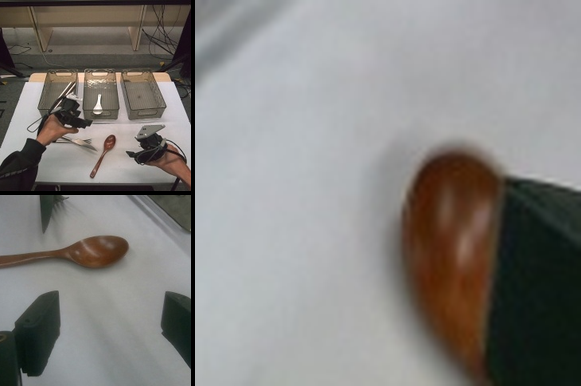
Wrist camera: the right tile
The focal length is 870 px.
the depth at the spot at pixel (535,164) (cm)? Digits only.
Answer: 28.0
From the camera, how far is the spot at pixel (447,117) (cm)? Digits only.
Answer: 27.5
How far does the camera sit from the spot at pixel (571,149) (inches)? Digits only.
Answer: 11.3
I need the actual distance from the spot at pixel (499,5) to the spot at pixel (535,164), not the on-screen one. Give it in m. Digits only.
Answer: 0.056
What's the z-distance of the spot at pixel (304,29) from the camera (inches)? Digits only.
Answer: 10.6
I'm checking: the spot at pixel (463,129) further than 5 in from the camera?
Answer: Yes
